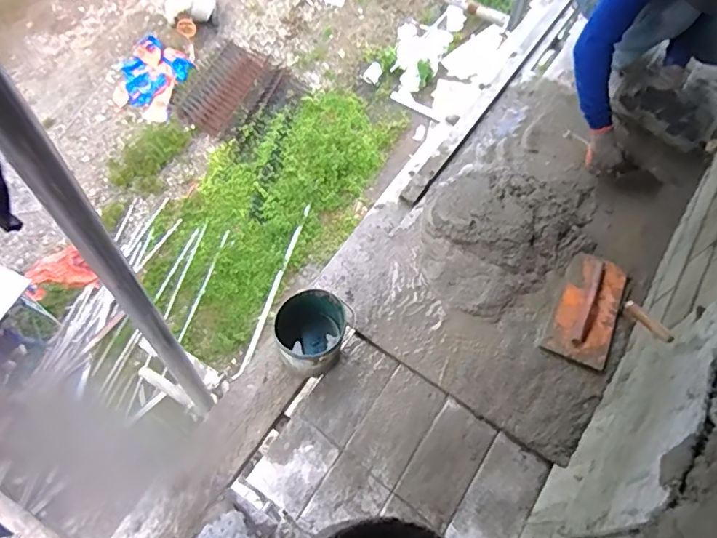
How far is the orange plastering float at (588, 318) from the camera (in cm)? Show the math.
Endpoints: (606, 260), (570, 359)
Actual span ≈ 29.4 cm
Span in the image = sqrt((606 - 570)^2 + (359 - 260)^2) = 105 px
Focal length ≈ 530 px
Distance from the camera = focal length * actual span / span in the image = 530 * 29.4 / 105 = 148.4 cm
